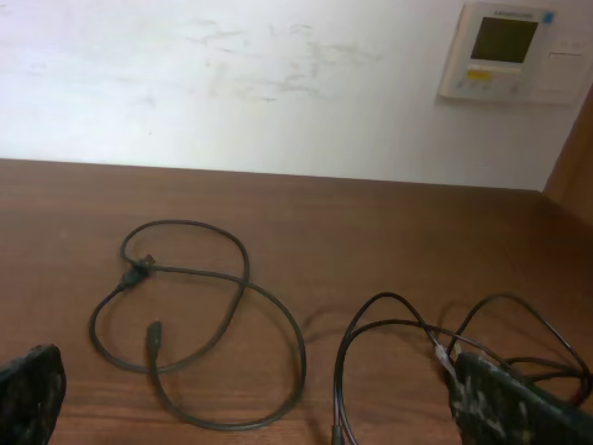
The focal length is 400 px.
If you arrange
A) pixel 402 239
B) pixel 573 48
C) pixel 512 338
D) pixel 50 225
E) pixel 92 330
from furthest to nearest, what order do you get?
pixel 573 48 > pixel 402 239 > pixel 50 225 > pixel 512 338 > pixel 92 330

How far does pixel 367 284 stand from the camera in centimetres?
41.7

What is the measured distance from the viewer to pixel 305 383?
29.9 cm

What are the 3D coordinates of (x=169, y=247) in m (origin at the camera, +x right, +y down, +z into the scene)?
(-0.137, 0.027, 0.423)

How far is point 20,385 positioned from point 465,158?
701 millimetres

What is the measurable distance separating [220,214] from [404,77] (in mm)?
335

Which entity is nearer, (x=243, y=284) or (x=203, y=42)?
(x=243, y=284)

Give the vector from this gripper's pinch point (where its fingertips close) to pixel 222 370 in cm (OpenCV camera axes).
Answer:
(-4.7, 7.6, 20.1)

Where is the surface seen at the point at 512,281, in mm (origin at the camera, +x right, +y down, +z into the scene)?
(237, 65, 464)

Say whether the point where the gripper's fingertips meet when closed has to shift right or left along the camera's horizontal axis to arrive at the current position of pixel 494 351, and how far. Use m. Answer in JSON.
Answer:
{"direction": "right", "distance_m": 0.179}

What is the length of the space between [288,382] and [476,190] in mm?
526

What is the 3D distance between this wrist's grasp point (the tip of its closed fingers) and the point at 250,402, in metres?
0.20

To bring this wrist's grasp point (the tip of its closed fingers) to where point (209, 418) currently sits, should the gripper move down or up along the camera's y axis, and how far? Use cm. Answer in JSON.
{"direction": "down", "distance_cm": 9.5}

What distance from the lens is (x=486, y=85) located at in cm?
61.6

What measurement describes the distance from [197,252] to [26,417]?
1.152 ft

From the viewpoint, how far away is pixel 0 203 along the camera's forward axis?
45.0cm

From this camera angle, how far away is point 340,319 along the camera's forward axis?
1.199 ft

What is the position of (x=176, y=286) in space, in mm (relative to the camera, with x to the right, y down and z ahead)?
(-114, 60, 370)

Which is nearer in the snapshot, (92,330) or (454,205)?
(92,330)

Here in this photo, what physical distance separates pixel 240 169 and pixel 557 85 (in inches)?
19.55

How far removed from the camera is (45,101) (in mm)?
528

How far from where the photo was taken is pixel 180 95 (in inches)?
21.85

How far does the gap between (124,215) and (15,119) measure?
0.25 metres

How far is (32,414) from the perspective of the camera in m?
0.08

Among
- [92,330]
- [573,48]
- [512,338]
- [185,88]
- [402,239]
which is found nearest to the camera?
[92,330]

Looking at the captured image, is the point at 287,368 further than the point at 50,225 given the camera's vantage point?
No

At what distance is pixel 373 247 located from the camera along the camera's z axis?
1.587 feet
